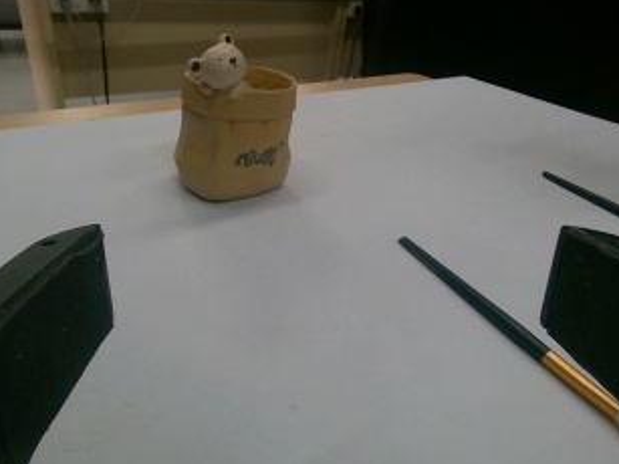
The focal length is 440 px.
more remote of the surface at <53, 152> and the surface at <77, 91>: surface at <77, 91>
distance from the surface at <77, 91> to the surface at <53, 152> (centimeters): 132.1
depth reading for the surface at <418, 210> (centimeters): 33.1
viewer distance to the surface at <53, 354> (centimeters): 6.6
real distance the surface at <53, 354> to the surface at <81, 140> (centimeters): 34.6
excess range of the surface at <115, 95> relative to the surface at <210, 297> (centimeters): 130.6
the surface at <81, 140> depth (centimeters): 36.0
